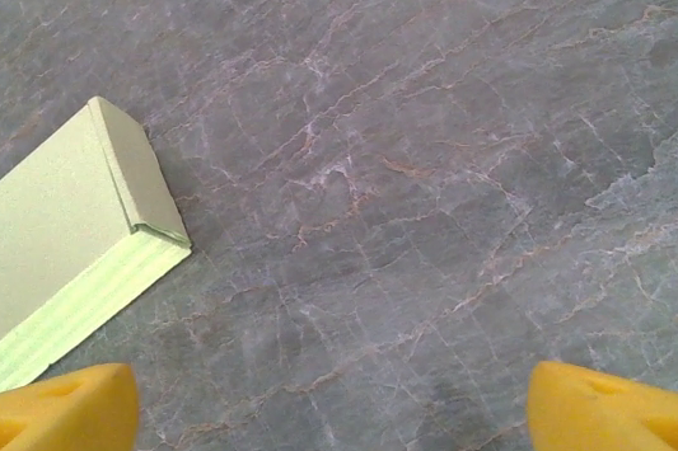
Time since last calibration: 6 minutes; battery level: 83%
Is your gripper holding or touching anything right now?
No, your question finds my gripper open and empty.
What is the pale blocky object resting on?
A grey, marble-patterned surface
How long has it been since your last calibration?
6 minutes
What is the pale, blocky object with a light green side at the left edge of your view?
A book or book-shaped box
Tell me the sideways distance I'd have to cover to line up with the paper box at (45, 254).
About 148 millimeters left, I think.
